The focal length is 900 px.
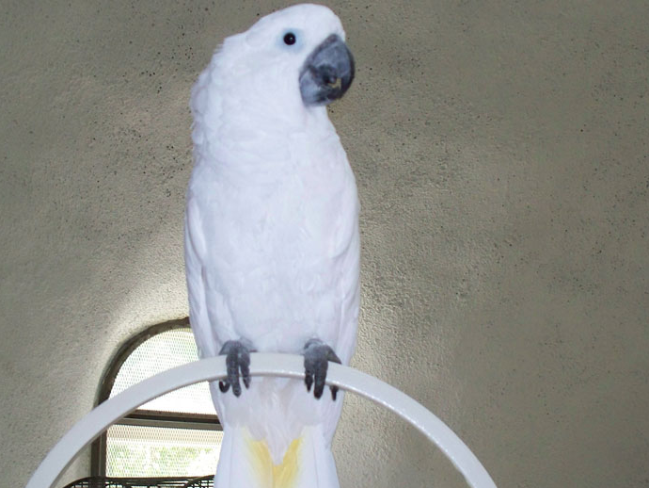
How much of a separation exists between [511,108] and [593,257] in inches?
34.7

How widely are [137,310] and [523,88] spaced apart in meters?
2.21

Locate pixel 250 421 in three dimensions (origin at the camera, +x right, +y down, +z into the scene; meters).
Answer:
(-0.13, 0.31, 1.58)

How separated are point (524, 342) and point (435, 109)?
128 cm

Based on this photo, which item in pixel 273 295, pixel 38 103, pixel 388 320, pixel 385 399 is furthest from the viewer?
pixel 388 320

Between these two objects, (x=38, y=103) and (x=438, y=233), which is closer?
(x=38, y=103)

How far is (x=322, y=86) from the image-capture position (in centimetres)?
159

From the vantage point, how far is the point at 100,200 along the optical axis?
4.11 meters

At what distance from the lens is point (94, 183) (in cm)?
408

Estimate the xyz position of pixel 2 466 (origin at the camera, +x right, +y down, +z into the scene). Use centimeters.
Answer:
(-143, 99, 395)

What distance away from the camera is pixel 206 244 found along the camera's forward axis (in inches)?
65.5

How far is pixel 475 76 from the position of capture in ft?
14.8

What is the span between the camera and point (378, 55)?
4.38m

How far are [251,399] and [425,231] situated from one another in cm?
309

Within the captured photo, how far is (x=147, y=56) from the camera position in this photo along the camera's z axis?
160 inches

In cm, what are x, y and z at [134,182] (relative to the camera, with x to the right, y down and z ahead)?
(-89, -29, 417)

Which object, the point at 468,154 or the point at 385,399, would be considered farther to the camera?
the point at 468,154

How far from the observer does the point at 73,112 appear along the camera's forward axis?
3971 millimetres

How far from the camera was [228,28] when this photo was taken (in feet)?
13.6

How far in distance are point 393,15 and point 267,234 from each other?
2.97 m

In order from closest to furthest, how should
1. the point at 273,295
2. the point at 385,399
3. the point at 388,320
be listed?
the point at 385,399
the point at 273,295
the point at 388,320

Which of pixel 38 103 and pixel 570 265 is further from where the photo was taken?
pixel 570 265

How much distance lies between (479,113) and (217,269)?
3.14 meters
